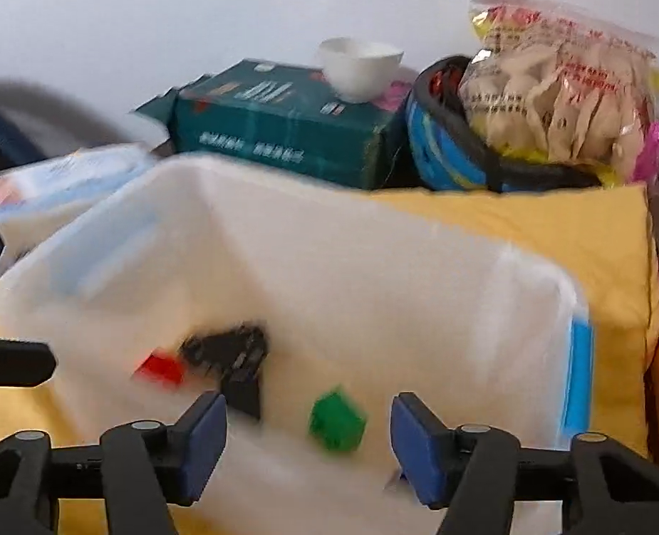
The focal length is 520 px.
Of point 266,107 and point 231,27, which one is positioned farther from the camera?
point 231,27

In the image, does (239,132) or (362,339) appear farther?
(239,132)

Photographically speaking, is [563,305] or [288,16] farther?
[288,16]

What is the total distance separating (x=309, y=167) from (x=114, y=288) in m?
0.324

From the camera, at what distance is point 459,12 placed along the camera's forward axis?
0.605 m

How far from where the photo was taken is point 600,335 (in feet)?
1.258

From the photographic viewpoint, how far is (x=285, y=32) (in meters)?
0.687

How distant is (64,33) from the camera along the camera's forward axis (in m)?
0.768

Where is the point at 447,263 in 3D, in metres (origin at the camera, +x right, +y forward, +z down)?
(0.066, 0.293, -0.002)

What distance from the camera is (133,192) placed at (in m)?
0.295

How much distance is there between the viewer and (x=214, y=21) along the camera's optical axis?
0.701 m

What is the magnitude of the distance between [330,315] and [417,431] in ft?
0.787

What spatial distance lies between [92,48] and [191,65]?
19.3cm

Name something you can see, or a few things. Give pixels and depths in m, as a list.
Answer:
- white cup (360, 65): 0.545 m
- green box (288, 122): 0.559 m
- green brick (336, 419): 0.317 m
- blue helmet (459, 158): 0.504 m
- translucent white plastic bin (388, 258): 0.306 m
- yellow cloth (566, 215): 0.422 m

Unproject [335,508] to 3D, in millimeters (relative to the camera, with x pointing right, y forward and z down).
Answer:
(3, 182, 89)

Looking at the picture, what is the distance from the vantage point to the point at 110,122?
857 millimetres

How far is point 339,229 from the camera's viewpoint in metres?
0.311

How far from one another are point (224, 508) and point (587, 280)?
1.084 ft
